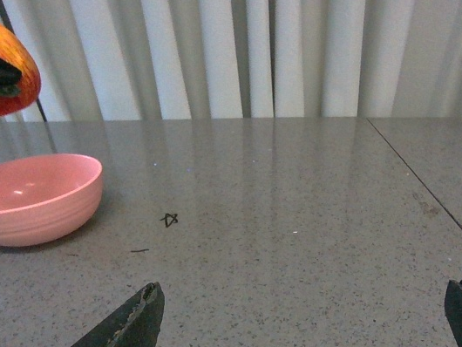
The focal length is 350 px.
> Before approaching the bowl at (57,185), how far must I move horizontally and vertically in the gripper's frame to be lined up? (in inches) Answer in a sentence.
To line the gripper up with the bowl at (57,185) in its own frame, it should move 9.9 inches left and 4.1 inches down.
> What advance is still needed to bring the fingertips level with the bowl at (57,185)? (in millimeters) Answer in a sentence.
Only counting the approach direction, the bowl at (57,185) is forward of the fingertip plane by 287 millimeters.
